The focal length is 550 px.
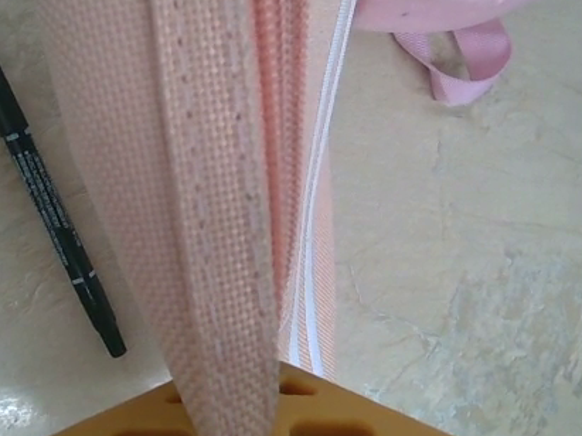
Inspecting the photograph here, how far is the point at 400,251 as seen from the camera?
298 mm

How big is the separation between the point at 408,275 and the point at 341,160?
2.93 inches

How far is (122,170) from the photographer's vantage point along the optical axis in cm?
5.9

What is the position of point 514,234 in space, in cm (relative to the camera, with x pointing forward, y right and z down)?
(34.7, 13.3, 0.9)

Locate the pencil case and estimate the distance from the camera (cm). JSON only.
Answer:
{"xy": [210, 64], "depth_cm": 5.6}

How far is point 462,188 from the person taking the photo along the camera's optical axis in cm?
32.1

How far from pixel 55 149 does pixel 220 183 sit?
0.165 metres

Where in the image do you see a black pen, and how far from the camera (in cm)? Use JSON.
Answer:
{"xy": [34, 184], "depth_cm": 19.1}

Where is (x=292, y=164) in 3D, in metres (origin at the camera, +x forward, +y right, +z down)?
(0.068, 0.000, -0.007)

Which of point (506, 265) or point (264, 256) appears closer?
point (264, 256)

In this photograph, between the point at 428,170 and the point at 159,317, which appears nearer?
the point at 159,317

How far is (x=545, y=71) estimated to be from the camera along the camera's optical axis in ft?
1.169

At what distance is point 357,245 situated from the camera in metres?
0.282

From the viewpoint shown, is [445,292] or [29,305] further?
[445,292]

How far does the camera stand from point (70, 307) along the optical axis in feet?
0.678

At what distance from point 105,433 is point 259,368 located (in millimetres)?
23

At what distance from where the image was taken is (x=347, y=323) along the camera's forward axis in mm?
281

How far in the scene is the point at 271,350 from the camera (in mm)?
65

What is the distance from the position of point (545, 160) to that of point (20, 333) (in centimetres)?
31.5
